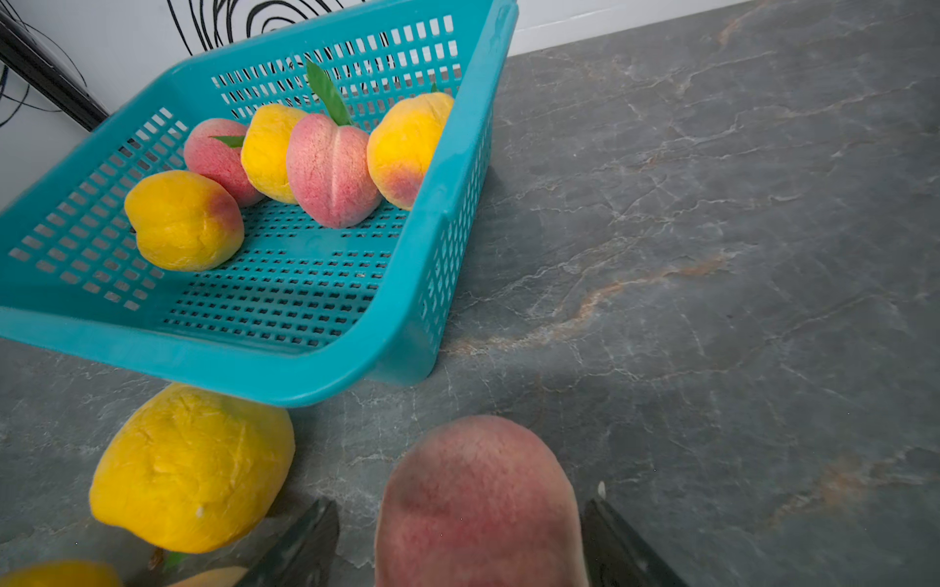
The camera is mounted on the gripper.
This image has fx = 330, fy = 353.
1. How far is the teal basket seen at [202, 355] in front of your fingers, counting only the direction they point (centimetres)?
2.1 cm
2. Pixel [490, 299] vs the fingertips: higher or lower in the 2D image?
higher
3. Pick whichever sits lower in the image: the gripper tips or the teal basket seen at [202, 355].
the gripper tips
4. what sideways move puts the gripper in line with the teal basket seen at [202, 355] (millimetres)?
left by 85 mm
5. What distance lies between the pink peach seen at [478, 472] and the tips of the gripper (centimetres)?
0.5 cm
